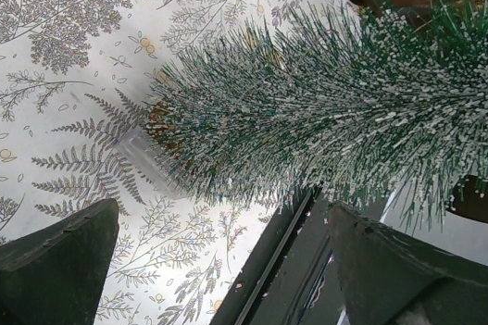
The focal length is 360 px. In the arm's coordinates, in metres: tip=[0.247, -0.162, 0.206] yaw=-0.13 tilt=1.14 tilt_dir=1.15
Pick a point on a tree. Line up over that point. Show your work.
Tree: pixel (369, 107)
Spot straight below the gripper: (99, 219)
Offset right in the image: about 0.058 m
Offset up in the image: about 0.047 m
Image right, in the arm's axes = (cos(yaw), sin(yaw)) = (cos(-0.13), sin(-0.13)) = (0.992, -0.130)
Image up, in the arm's axes = (-sin(yaw), cos(yaw)) = (0.130, 0.992)
Move = offset right * image right + offset up * image up = 0.058 * (0.992, -0.130) + 0.047 * (0.130, 0.992) = (0.064, 0.039) m
New position = tip + move = (0.247, -0.162) + (0.064, 0.039) = (0.311, -0.123) m
Length of the move = sqrt(0.064^2 + 0.039^2) = 0.075 m
Lined up to begin with (within 0.02 m)? 0.075 >= 0.02, so no
